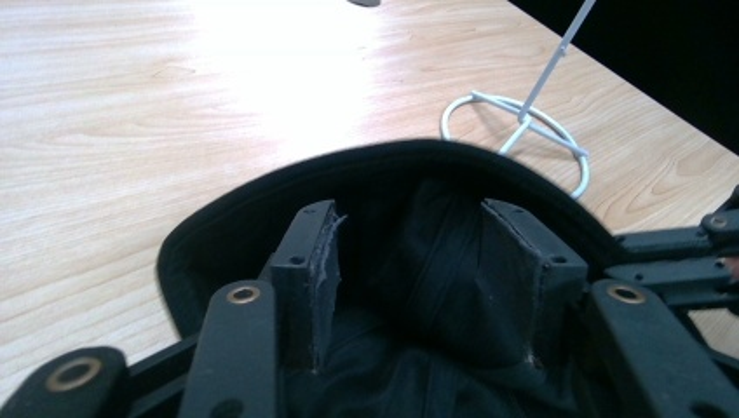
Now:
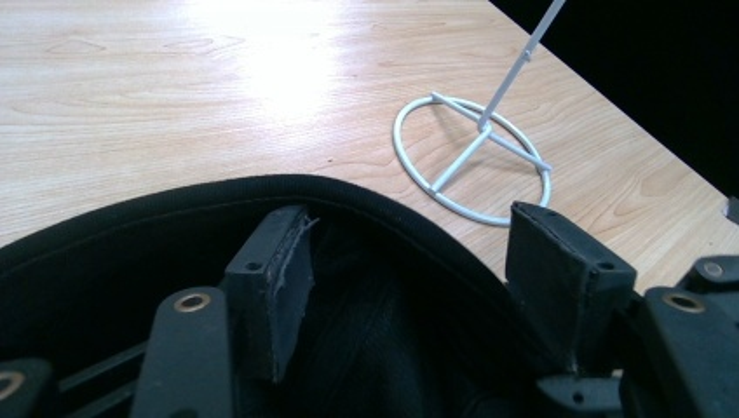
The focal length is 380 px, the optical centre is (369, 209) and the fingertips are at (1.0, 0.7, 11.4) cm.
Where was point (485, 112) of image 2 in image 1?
[523, 106]
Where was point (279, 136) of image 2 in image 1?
[331, 138]
